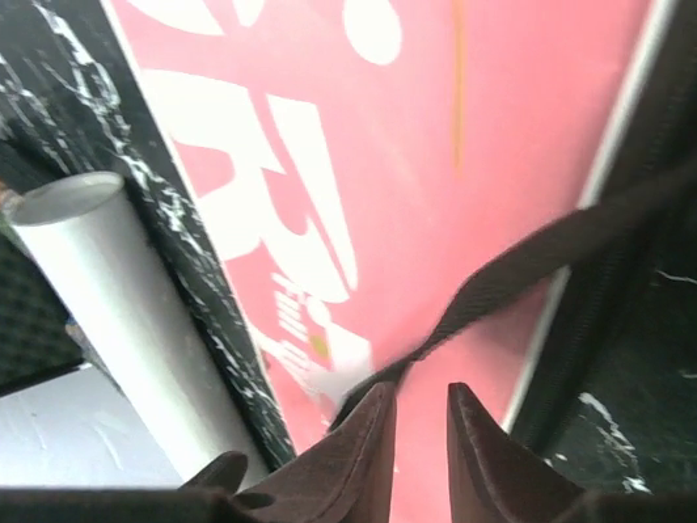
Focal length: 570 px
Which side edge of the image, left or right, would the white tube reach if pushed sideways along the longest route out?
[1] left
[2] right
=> [2] right
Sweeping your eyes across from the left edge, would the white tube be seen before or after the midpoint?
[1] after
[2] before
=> [2] before
